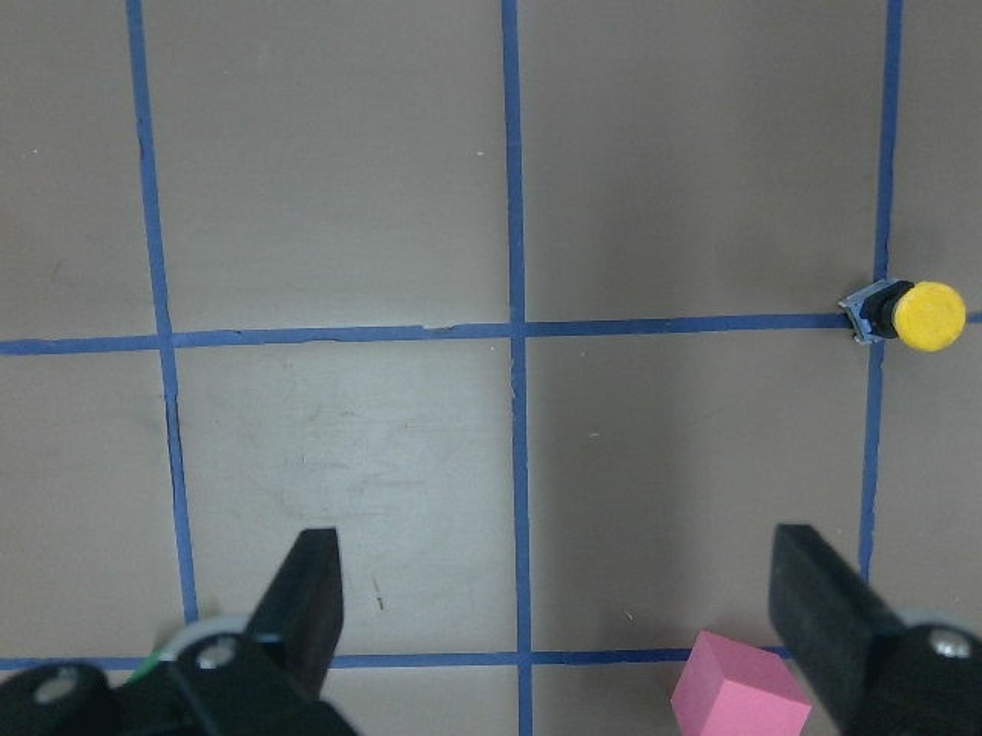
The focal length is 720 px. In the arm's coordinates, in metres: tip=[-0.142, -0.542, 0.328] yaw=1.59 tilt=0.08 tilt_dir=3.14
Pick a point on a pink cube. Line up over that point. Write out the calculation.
Pink cube: at (738, 690)
Where the gripper would land: (530, 360)
Offset right in the image ≈ 0.129 m
Offset up in the image ≈ -0.206 m
Image right, in the arm's axes = (cos(yaw), sin(yaw)) = (cos(1.59), sin(1.59)) = (-0.019, 1.000)
Image up, in the arm's axes = (-sin(yaw), cos(yaw)) = (-1.000, -0.019)
Move = offset right × image right + offset up × image up = 0.129 × (-0.019, 1.000) + (-0.206) × (-1.000, -0.019) = (0.204, 0.133) m
Goal = tip + move = (-0.142, -0.542) + (0.204, 0.133) = (0.062, -0.409) m
Length of the move = √(0.204² + 0.133²) = 0.244 m
Lined up to begin with (within 0.02 m)? 0.244 ≥ 0.02, so no
